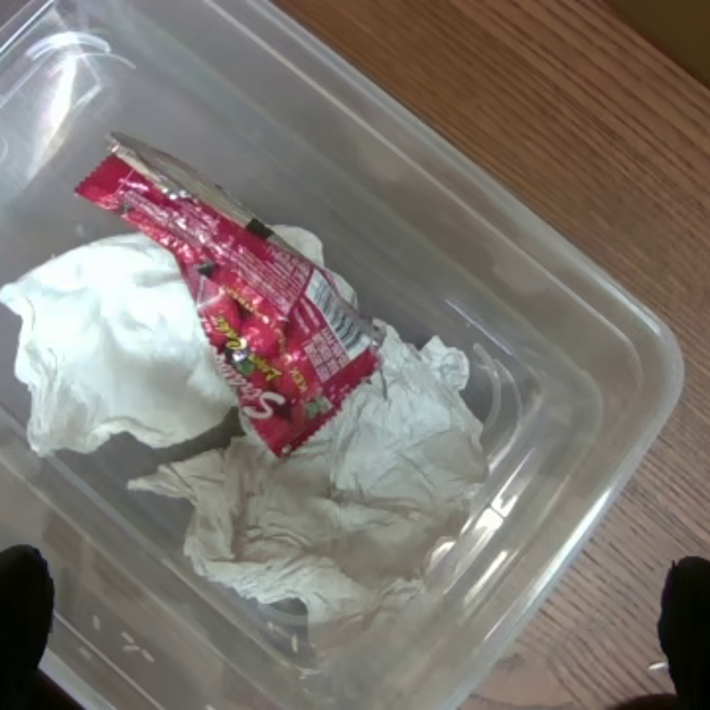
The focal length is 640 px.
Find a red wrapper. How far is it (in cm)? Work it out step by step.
Position in the image: (292, 342)
Edge pixels: (120, 139), (337, 410)
Size in pixels = √((337 - 120)² + (410 - 139)²) = 347 px
True size ≈ 13.0 cm
Distance = focal length × true size / size in pixels = 640 × 13.0 / 347 = 24.0 cm
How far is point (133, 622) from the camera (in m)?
0.276
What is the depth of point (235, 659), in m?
0.275
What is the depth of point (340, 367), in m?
0.238
